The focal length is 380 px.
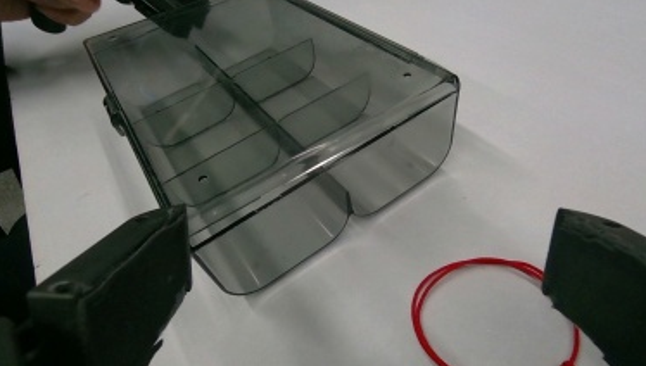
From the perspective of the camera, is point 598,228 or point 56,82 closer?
point 598,228

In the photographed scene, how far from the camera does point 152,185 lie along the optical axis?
0.14 metres

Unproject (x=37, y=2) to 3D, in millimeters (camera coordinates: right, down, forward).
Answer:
(-219, -138, 291)

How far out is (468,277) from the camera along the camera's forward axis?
0.15 m

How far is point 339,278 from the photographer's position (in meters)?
0.15

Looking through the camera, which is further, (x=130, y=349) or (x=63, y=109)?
(x=63, y=109)

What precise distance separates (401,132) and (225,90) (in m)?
0.13

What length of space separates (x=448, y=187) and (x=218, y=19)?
7.49 inches

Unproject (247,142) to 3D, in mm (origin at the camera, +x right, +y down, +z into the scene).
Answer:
(-37, -20, 185)

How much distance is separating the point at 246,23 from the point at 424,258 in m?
0.21

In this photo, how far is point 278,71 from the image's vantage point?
0.26m

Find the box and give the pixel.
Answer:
(265, 113)

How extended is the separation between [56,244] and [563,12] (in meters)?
0.35

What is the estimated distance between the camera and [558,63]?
8.97 inches

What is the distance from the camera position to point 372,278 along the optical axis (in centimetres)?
15.3

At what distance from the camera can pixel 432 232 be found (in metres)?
0.16

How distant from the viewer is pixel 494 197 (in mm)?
169

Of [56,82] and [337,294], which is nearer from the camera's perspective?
[337,294]
